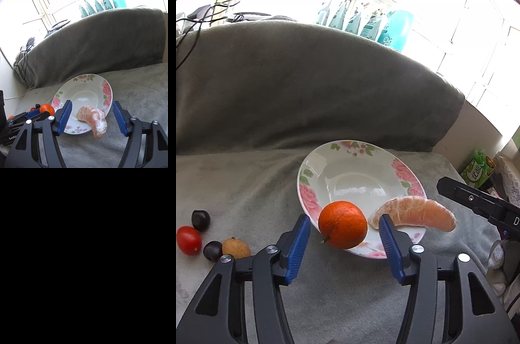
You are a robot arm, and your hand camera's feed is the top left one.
**Question:** In this photo, does the peeled citrus segment at 92,119 lie less than 200 millimeters from the point the shot was taken from? Answer yes or no.
**Answer:** yes

**Question:** what is distance of the grey blanket at 150,97 to the camera
Roughly is fine.
**Answer:** 144 millimeters

**Question:** please estimate depth for the surface at 128,117
Roughly is fine.
**Answer:** 74 millimeters

**Question:** The flowered plate at 107,88 is how far from the camera? Roughly is fine.
**Answer:** 190 millimeters

**Question:** Which lies at a shorter distance from the camera: the surface at 44,110 or the surface at 136,119?
**Answer:** the surface at 136,119

